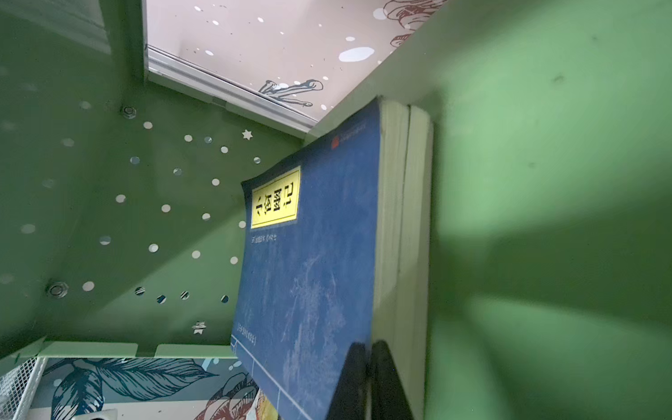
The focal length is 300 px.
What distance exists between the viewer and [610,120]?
7.1 cm

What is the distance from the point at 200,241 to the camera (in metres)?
0.27

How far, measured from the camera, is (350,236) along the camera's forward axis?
0.12 meters

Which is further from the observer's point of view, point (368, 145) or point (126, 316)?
point (126, 316)

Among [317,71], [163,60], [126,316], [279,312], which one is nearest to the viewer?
[279,312]

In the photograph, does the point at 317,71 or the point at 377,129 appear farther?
the point at 317,71

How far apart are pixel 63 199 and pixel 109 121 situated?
61 mm

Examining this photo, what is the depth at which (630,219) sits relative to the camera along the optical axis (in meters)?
0.07

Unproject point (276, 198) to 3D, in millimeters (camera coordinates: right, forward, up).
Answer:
(-40, 214, 8)

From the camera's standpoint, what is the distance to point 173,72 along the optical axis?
592 millimetres

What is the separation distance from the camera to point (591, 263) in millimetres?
73

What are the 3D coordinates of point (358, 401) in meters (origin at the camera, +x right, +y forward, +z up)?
(0.006, 0.073, -0.041)

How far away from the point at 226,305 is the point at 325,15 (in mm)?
356

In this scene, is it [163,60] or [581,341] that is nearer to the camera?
[581,341]

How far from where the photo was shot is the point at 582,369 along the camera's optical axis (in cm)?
7.3

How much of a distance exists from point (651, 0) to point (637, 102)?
2.6 centimetres

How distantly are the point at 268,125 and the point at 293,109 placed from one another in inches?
15.62

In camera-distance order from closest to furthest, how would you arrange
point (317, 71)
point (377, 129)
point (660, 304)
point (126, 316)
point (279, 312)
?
point (660, 304), point (377, 129), point (279, 312), point (126, 316), point (317, 71)

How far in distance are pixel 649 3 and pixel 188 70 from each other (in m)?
0.68

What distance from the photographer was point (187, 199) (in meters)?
0.27

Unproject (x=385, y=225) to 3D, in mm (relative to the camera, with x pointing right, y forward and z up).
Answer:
(18, 109, -5)

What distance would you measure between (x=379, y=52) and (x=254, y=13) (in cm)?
18.8

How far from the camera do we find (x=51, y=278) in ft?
0.75
